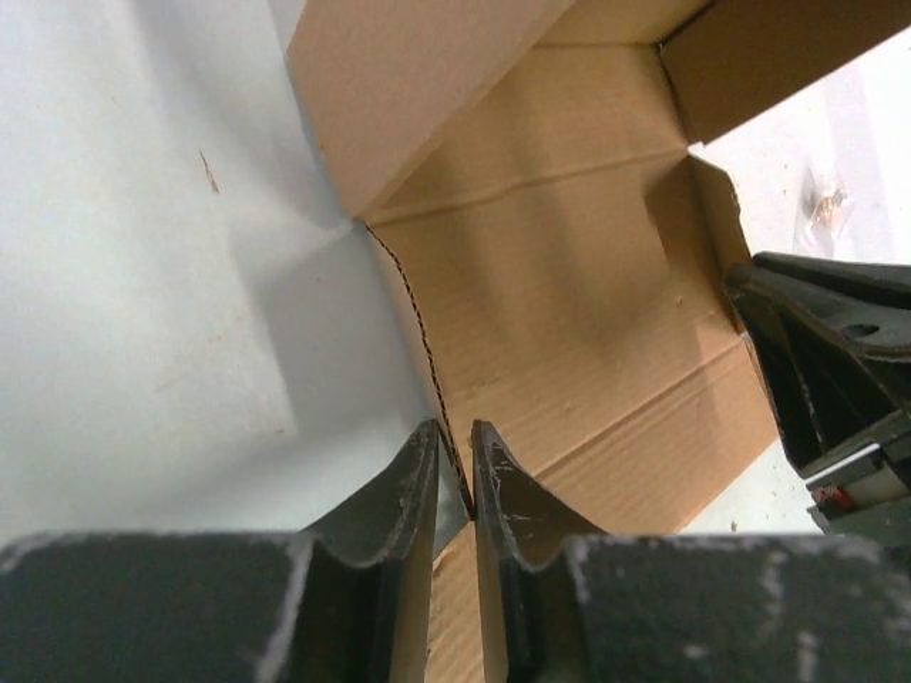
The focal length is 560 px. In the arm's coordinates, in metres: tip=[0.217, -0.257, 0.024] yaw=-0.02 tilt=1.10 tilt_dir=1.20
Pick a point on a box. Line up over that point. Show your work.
Box: pixel (504, 141)
Where the gripper would land: (434, 421)
Gap right in the image ≈ 0.023 m
Gap up in the image ≈ 0.087 m
Image right, in the arm's axes = (cos(yaw), sin(yaw)) = (cos(-0.02), sin(-0.02)) = (1.000, -0.020)
Image up, in the arm's axes = (-sin(yaw), cos(yaw)) = (0.020, 1.000)
Move = gap right * image right + gap up * image up = 0.023 * (1.000, -0.020) + 0.087 * (0.020, 1.000) = (0.025, 0.087) m
New position = tip + move = (0.217, -0.257) + (0.025, 0.087) = (0.242, -0.170) m
Length of the move = sqrt(0.025^2 + 0.087^2) = 0.091 m
Lined up to begin with (within 0.02 m)? 0.091 >= 0.02, so no
